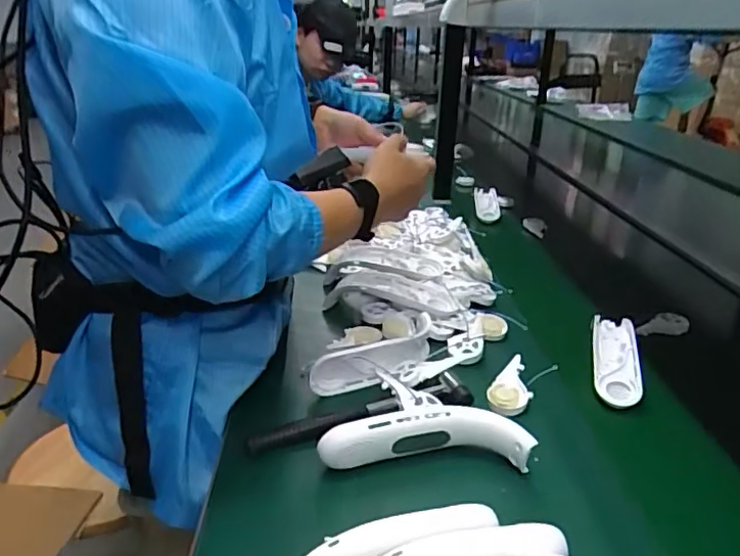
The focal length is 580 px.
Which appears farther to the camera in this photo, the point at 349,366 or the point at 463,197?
the point at 463,197

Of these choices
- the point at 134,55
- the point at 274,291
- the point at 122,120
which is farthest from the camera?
the point at 274,291

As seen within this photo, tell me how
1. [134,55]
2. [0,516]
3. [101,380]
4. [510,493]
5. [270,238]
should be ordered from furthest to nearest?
[0,516]
[101,380]
[510,493]
[270,238]
[134,55]

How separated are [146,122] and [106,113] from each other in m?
0.033

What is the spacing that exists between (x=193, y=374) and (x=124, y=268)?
0.415 ft

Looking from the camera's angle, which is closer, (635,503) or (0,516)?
(635,503)

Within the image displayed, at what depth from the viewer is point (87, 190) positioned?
0.500m

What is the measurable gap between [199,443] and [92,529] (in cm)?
39.9

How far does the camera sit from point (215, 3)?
17.15 inches

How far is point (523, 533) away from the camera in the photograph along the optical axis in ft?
1.392

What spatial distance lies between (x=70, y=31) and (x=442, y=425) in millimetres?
443

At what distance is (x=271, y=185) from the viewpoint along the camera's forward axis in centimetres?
50.0

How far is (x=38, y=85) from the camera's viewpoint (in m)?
0.505

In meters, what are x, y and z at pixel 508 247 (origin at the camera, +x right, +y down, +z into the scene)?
(0.272, -0.059, 1.130)

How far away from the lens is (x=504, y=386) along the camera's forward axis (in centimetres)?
65.7

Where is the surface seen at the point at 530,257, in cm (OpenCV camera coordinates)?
(30.7, -4.0, 109.8)

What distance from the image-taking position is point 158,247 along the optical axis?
44.3cm

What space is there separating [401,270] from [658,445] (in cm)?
41.8

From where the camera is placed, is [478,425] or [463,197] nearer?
[478,425]

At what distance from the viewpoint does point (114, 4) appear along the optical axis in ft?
1.283

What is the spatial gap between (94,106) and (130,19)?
0.226 ft

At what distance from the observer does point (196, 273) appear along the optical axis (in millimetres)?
455

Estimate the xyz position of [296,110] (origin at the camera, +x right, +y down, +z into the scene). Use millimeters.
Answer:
(-81, -185, 638)
